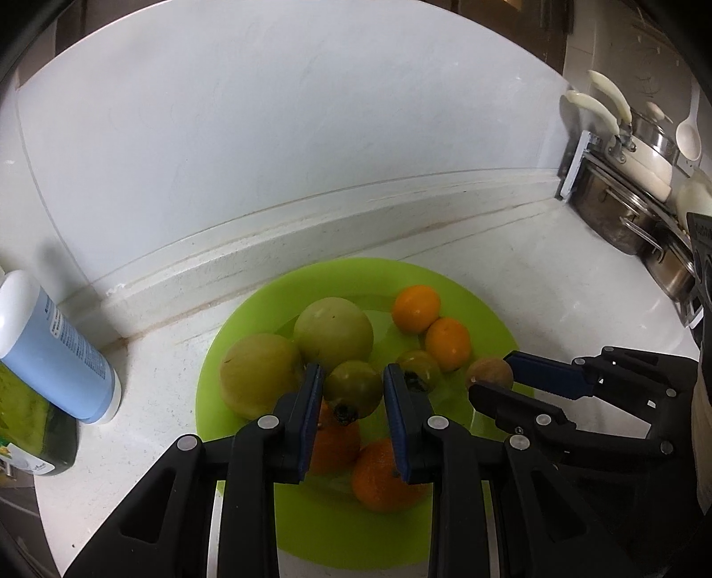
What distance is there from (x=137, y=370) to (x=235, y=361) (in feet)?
0.435

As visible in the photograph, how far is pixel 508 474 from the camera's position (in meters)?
0.055

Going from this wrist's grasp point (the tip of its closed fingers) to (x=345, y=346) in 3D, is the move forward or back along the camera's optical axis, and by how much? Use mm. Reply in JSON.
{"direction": "forward", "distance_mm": 24}

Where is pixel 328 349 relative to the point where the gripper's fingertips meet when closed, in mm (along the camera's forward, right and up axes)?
(21, -13, 8)

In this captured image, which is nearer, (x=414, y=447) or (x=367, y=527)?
(x=414, y=447)

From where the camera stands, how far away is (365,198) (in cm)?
24.1

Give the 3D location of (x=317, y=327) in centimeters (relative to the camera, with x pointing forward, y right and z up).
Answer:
(15.3, -2.0, -1.4)

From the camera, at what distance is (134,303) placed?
177 millimetres

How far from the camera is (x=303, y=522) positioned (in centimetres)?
10.7

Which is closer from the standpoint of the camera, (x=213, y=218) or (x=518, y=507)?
(x=518, y=507)

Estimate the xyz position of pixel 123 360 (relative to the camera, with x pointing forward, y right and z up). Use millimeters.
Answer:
(177, -205, -53)

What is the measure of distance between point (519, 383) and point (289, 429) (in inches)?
5.95

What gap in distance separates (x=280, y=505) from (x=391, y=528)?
0.061 m

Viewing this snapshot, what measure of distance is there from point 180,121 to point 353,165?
14.7 cm

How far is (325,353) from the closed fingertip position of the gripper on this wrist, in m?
0.027

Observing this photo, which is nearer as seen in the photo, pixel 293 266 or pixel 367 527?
pixel 367 527

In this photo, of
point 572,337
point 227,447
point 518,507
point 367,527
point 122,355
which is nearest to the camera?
point 518,507

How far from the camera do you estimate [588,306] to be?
232mm

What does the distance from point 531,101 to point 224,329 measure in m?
0.454

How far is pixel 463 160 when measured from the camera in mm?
270

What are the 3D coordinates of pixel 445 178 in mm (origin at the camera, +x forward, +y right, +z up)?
(274, 105, 139)

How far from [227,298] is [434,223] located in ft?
0.774

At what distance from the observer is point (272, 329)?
0.620 ft

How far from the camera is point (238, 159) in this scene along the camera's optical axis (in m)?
0.165

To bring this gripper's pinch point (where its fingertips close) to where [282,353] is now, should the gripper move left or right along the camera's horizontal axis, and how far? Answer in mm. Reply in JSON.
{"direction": "left", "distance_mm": 36}

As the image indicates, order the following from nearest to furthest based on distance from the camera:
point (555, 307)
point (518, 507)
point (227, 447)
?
point (518, 507) < point (227, 447) < point (555, 307)

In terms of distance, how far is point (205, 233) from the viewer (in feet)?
0.626
